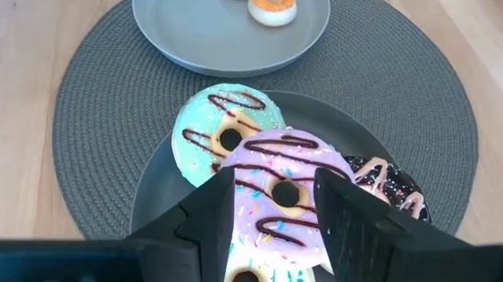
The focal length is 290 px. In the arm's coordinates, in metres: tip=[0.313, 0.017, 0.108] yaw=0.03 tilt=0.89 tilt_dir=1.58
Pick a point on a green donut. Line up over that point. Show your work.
Green donut: at (222, 129)
Going straight down, the gripper lands at: (267, 222)
Error right in the picture: about -0.028 m
Error up in the picture: about 0.069 m
Picture right, in the arm's axes = (cos(yaw), sin(yaw)) = (cos(0.03), sin(0.03)) = (1.000, 0.030)
Picture up, in the arm's axes = (-sin(yaw), cos(yaw)) = (-0.030, 1.000)
Move = error right * picture right + error up * picture up = -0.028 * (1.000, 0.030) + 0.069 * (-0.030, 1.000) = (-0.030, 0.068) m
Goal = tip + move = (0.313, 0.017) + (-0.030, 0.068) = (0.283, 0.085) m
Distance to move = sqrt((-0.030)^2 + 0.068^2) = 0.074 m
Lined up already (within 0.02 m)? 0.074 >= 0.02, so no
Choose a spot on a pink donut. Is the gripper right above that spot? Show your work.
Pink donut: at (276, 196)
Going straight down, the gripper lands at: (267, 222)
Error right in the picture: about 0.005 m
Error up in the picture: about 0.015 m
Picture right, in the arm's axes = (cos(yaw), sin(yaw)) = (cos(0.03), sin(0.03)) = (1.000, 0.030)
Picture up, in the arm's axes = (-sin(yaw), cos(yaw)) = (-0.030, 1.000)
Move = error right * picture right + error up * picture up = 0.005 * (1.000, 0.030) + 0.015 * (-0.030, 1.000) = (0.005, 0.015) m
Goal = tip + move = (0.313, 0.017) + (0.005, 0.015) = (0.318, 0.032) m
Distance to move = sqrt(0.005^2 + 0.015^2) = 0.016 m
Lined up (within 0.02 m)? 0.016 < 0.02, so yes
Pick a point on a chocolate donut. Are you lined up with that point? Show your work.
Chocolate donut: at (391, 187)
Going straight down, the gripper lands at: (267, 222)
Error right in the picture: about 0.083 m
Error up in the picture: about 0.029 m
Picture right, in the arm's axes = (cos(yaw), sin(yaw)) = (cos(0.03), sin(0.03)) = (1.000, 0.030)
Picture up, in the arm's axes = (-sin(yaw), cos(yaw)) = (-0.030, 1.000)
Move = error right * picture right + error up * picture up = 0.083 * (1.000, 0.030) + 0.029 * (-0.030, 1.000) = (0.082, 0.031) m
Goal = tip + move = (0.313, 0.017) + (0.082, 0.031) = (0.395, 0.048) m
Distance to move = sqrt(0.082^2 + 0.031^2) = 0.088 m
Lined up (within 0.02 m)? 0.088 >= 0.02, so no
